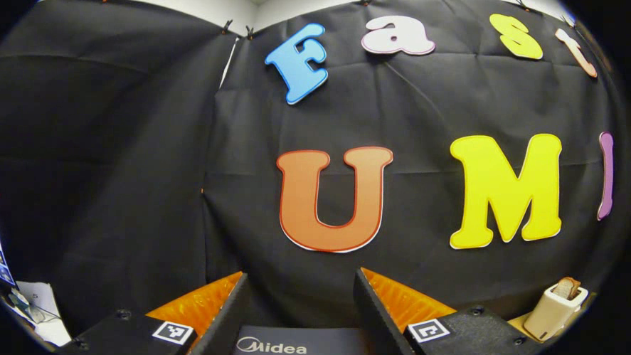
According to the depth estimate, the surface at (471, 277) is 368 millimeters from the camera.
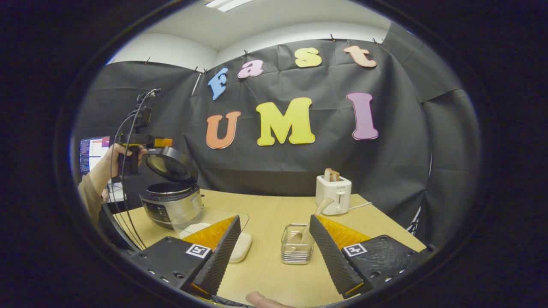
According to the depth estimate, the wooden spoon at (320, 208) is 324 millimeters from the camera.
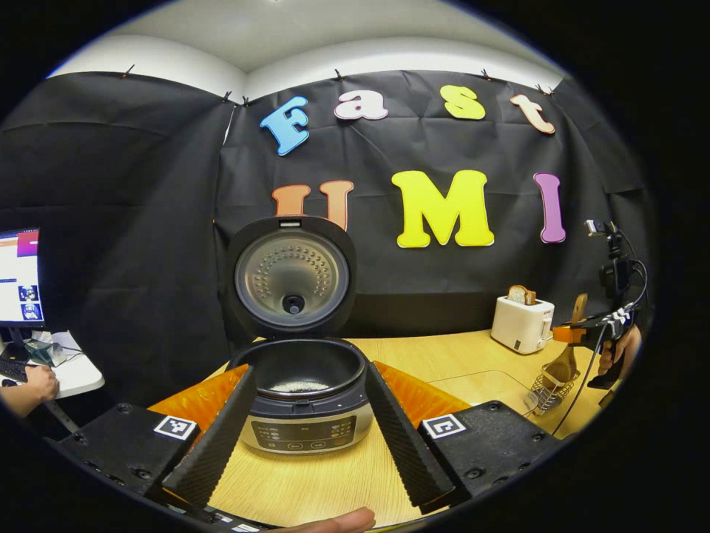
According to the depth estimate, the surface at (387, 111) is 716 millimeters from the camera.
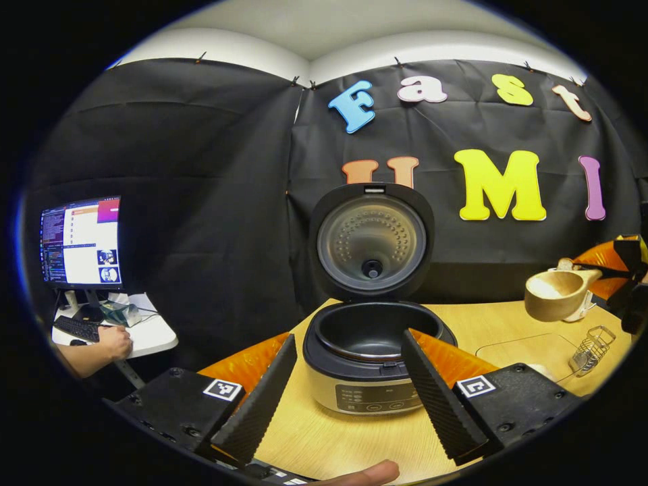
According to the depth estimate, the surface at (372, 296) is 368 millimeters from the camera.
